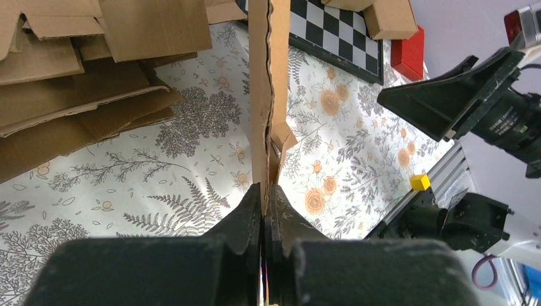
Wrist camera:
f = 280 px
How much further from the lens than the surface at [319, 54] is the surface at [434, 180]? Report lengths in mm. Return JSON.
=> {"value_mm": 170}
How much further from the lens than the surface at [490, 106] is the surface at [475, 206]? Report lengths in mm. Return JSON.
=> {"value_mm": 164}
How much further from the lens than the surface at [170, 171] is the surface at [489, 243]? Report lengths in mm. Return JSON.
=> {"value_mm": 98}
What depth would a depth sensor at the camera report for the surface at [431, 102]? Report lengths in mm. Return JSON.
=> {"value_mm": 285}
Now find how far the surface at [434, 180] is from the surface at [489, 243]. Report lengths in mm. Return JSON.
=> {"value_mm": 224}
